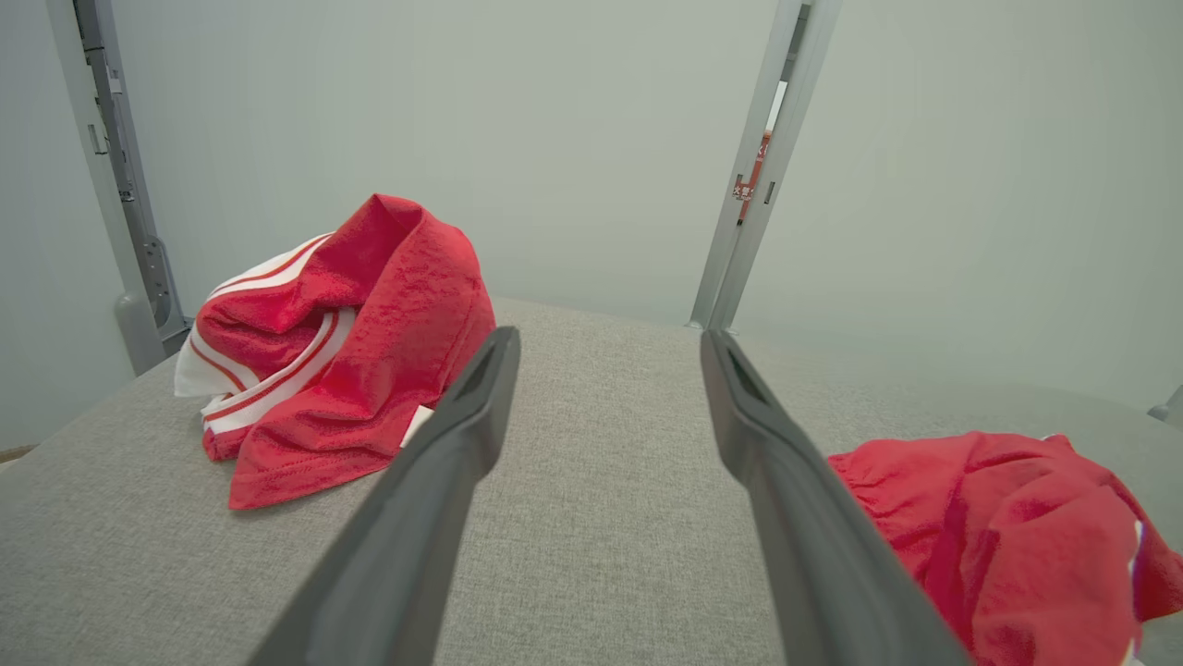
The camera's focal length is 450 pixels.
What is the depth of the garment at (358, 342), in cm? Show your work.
Actual size ≈ 16.8 cm
Opposite edges: (204, 432), (478, 273)
Size in the image = √((478 − 204)² + (432 − 273)²) = 317 px
Distance = focal length × actual size / size in the image = 450 × 16.8 / 317 = 23.8 cm
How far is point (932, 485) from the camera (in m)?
0.240
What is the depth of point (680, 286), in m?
0.782
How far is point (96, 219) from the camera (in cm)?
52.5
